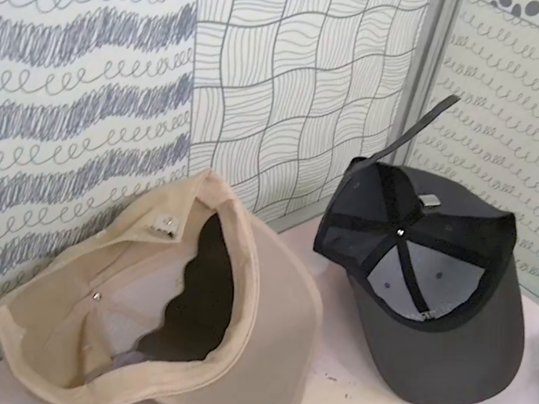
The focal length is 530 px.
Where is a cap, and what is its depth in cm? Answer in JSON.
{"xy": [419, 242], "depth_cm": 65.4}
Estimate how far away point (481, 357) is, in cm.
52.9
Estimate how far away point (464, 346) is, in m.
0.539
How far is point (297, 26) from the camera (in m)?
0.551
